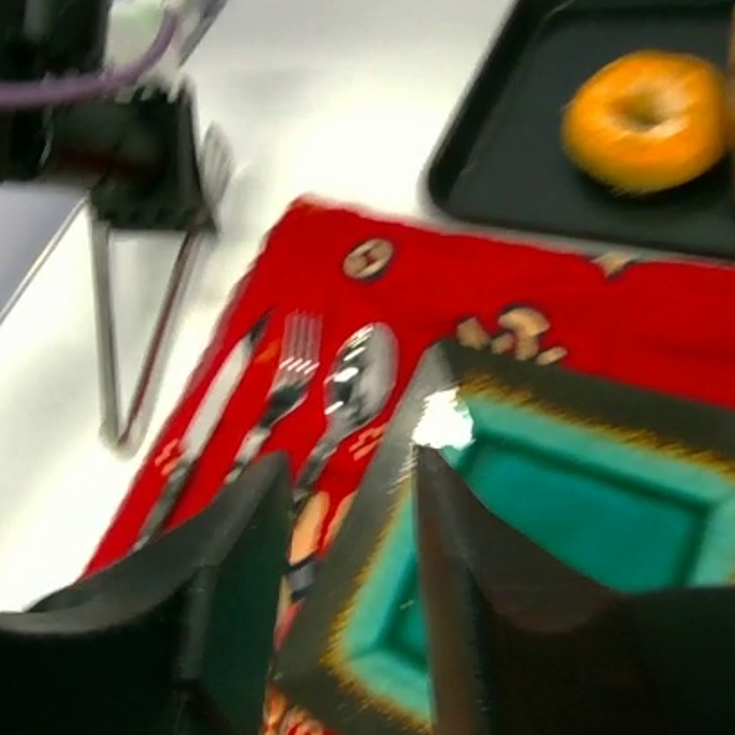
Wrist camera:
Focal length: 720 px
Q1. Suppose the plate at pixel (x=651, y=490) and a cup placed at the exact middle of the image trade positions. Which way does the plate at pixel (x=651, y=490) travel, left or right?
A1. left

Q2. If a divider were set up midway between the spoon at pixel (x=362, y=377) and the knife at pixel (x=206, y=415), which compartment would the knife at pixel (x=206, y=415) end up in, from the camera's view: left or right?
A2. left

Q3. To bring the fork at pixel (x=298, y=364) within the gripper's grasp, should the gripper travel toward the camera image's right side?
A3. no

